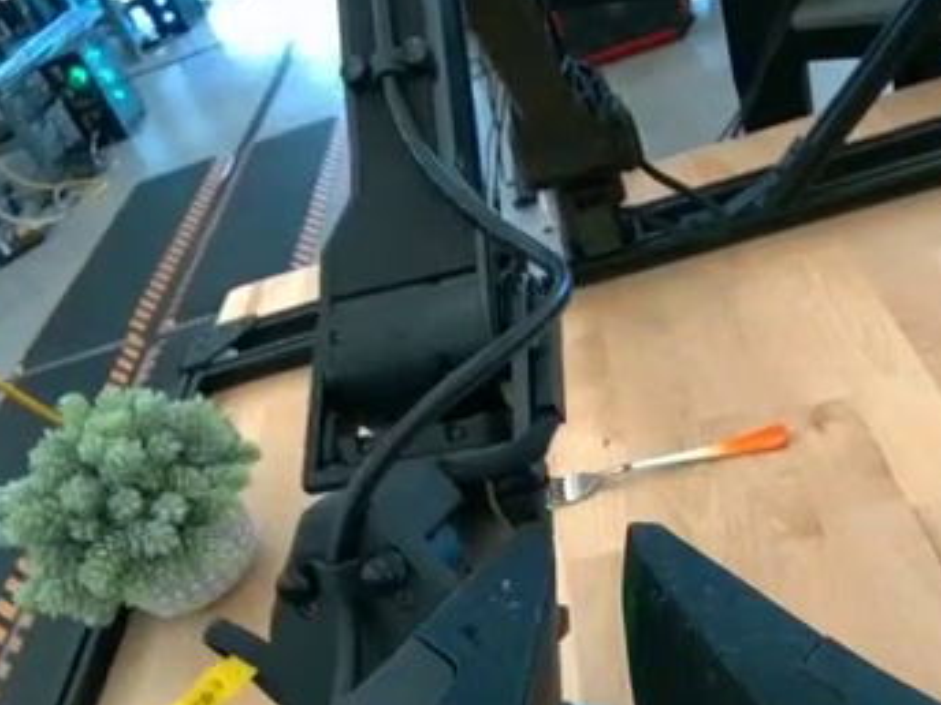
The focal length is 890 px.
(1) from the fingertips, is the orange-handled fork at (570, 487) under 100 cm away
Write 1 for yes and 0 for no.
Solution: 1
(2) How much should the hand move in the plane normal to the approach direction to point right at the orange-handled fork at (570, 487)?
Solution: right: 2.7 cm, down: 16.7 cm
